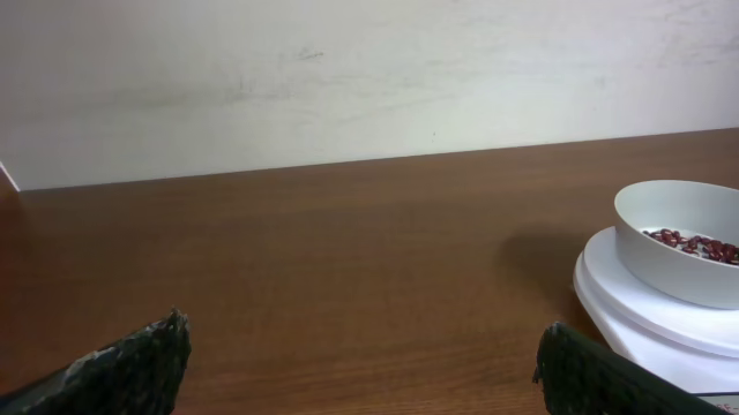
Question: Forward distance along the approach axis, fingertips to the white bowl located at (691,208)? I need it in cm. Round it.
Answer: 22 cm.

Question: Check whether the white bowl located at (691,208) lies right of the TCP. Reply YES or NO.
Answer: YES.

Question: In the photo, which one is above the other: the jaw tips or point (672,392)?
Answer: The jaw tips.

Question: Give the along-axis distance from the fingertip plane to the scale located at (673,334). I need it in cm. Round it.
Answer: 12 cm.

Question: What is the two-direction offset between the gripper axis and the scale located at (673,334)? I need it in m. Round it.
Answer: Right 0.20 m, down 0.11 m.

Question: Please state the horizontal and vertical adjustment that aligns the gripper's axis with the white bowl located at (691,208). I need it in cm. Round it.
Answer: Right 28 cm, down 7 cm.

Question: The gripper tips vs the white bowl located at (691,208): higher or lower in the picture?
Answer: Lower.

